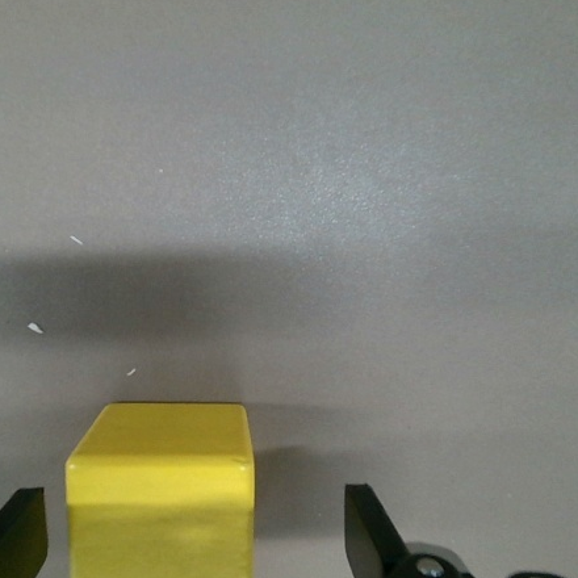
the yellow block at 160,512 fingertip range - 3.9 centimetres
